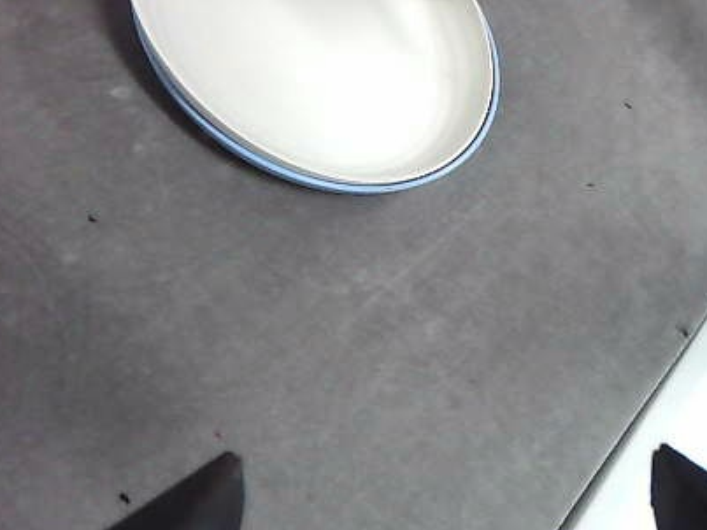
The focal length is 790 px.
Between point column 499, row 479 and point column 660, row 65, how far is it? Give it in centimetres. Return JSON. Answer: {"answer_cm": 33}
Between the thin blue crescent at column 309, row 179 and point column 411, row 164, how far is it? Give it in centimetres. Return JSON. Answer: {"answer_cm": 6}
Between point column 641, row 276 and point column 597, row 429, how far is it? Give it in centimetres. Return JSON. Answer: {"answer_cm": 11}
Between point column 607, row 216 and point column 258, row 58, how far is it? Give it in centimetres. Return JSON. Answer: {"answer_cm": 22}
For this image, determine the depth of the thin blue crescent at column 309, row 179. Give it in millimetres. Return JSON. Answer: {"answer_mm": 397}
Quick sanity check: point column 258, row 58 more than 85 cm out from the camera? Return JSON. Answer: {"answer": false}
